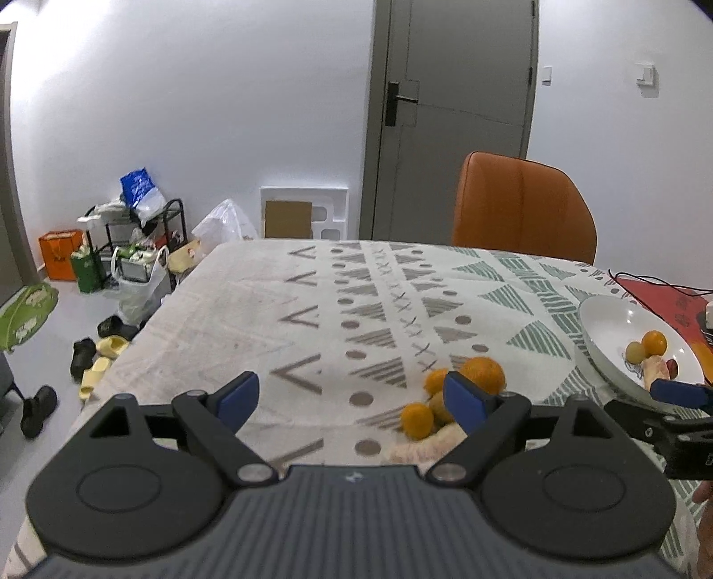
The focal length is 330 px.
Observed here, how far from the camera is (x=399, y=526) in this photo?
0.148 feet

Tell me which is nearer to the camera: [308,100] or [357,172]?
[308,100]

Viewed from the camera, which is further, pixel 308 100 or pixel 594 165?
pixel 308 100

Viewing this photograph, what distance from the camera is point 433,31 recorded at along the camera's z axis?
123.2 centimetres

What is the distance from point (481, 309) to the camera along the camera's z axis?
1.223 feet

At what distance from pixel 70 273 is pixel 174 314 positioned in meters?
2.181

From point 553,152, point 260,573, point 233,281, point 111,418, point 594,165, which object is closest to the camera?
point 260,573

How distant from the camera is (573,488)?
1.83 inches

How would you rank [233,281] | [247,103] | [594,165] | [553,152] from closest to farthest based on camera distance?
[233,281] → [594,165] → [553,152] → [247,103]

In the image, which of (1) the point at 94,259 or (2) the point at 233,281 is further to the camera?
(1) the point at 94,259

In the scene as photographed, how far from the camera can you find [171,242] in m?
1.616

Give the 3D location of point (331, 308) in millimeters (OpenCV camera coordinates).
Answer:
(-25, 12, 364)

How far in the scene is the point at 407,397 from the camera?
0.265 meters

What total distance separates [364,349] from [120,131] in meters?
2.034

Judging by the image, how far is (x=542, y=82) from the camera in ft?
4.179

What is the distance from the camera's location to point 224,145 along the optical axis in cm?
152.2

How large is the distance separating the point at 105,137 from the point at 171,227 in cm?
76.4

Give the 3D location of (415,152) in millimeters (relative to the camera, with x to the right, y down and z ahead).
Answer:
(317, -748, 1569)

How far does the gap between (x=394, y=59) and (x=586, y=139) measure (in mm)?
981

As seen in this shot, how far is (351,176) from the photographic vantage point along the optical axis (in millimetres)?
1639

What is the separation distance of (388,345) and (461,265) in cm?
23.9

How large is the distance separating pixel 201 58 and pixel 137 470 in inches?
75.41

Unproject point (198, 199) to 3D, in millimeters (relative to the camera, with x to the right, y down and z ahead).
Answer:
(-873, -549, 1657)
